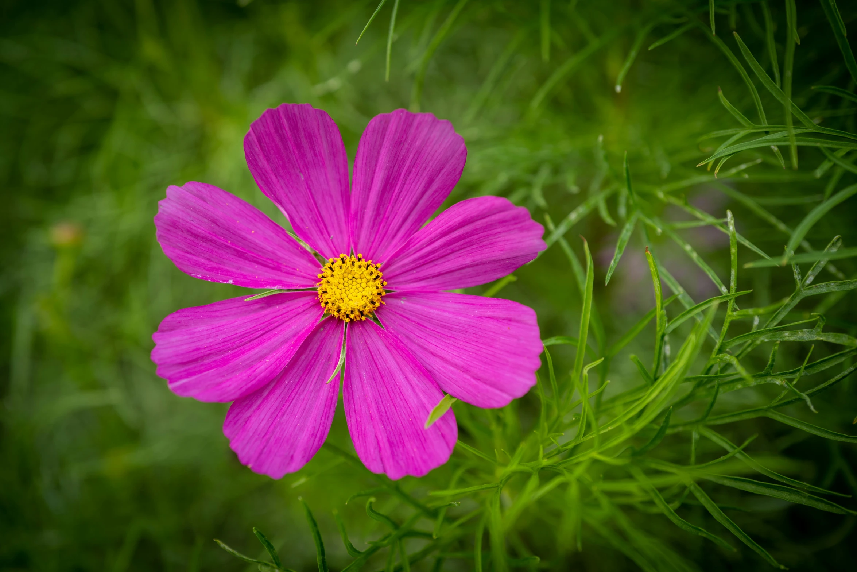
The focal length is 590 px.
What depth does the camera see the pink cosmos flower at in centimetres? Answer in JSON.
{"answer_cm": 11.2}

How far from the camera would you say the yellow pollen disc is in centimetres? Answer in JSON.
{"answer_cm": 11.3}

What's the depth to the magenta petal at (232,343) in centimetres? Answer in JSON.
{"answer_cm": 10.8}

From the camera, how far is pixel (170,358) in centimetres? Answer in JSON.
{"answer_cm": 10.3}

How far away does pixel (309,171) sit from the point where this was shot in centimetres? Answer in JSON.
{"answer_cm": 11.2}

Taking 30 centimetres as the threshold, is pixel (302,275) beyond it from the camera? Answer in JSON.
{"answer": false}

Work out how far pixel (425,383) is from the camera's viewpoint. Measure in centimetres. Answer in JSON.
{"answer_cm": 10.6}

